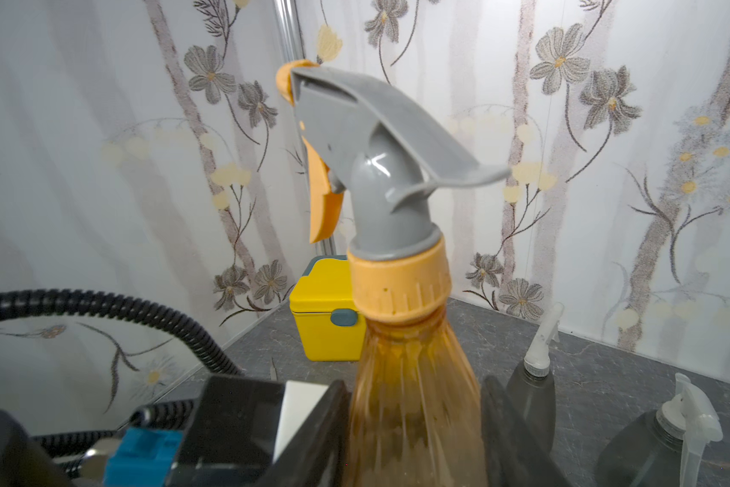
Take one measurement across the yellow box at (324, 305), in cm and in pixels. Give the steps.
Real size: about 20.9 cm
Endpoints: (311, 260), (341, 360)
Apparent size = sqrt((341 - 311)^2 + (360 - 260)^2) = 104 px
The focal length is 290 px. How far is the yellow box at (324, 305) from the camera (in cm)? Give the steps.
Depth = focal length * real size / apparent size = 290 * 20.9 / 104 = 58.3 cm
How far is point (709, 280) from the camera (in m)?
0.50
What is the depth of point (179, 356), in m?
0.62
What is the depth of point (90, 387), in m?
0.51
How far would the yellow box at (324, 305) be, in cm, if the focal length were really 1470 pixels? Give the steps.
Depth = focal length * real size / apparent size = 1470 * 20.9 / 104 = 295.4 cm
